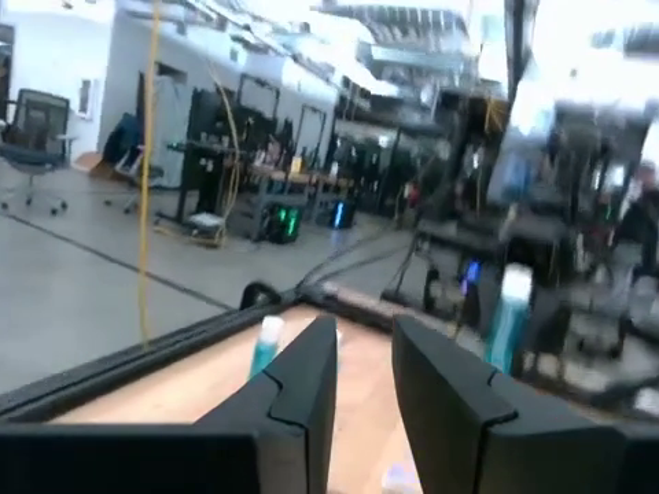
Whether the blue bottle at pixel (271, 324) is to the gripper's right. Yes or no?
no
Question for the scene: gripper goes 220 mm ahead in its facing direction — is the blue bottle at pixel (271, 324) still beyond it? Yes or no?
yes
